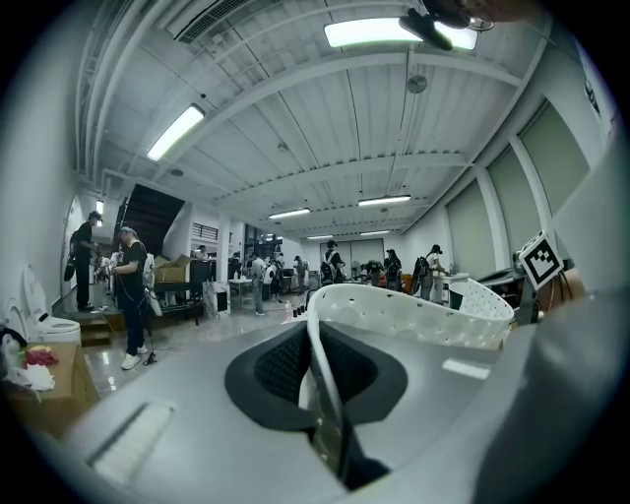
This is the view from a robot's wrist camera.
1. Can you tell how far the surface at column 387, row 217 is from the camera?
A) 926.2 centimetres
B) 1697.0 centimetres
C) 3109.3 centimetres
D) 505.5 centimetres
D)
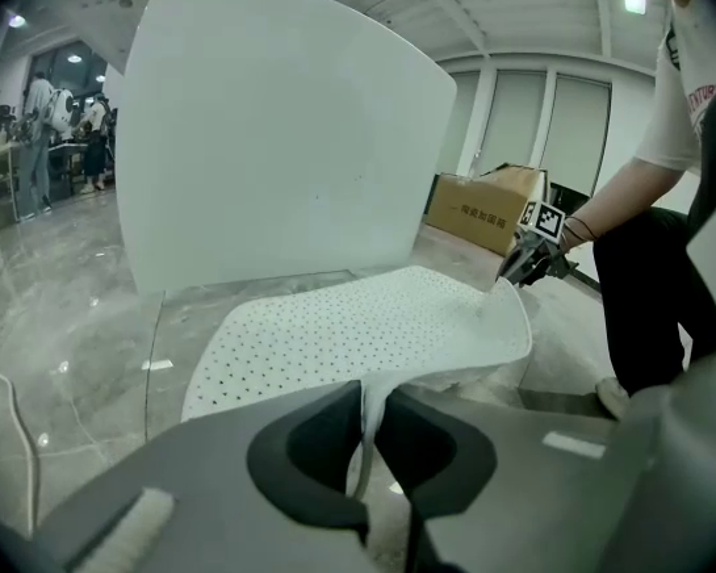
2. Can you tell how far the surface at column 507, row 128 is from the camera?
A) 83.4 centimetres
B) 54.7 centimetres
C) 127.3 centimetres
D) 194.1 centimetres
D)
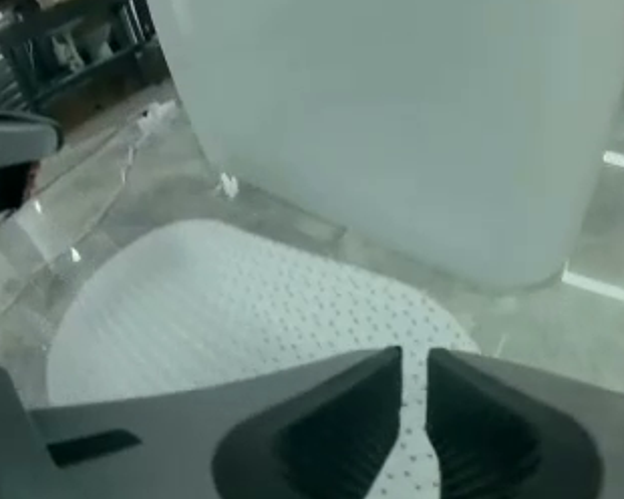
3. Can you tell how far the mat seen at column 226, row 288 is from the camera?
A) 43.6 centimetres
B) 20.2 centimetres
A)
